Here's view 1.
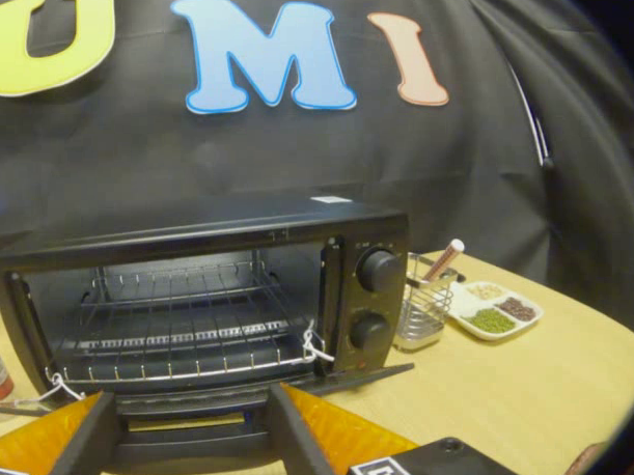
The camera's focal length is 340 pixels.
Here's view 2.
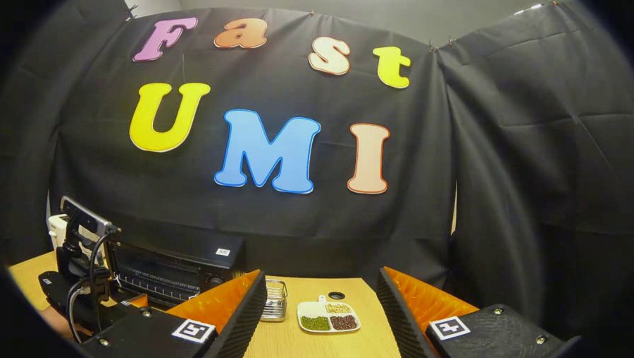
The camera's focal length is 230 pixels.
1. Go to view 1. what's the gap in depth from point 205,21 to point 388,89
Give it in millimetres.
205 mm
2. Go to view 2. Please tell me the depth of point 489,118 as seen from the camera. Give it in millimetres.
716 mm
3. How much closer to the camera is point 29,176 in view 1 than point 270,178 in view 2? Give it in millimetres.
371 mm
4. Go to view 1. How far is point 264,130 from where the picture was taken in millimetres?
576 mm
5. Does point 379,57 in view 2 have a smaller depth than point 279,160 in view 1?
No
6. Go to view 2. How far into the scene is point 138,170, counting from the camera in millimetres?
657 mm
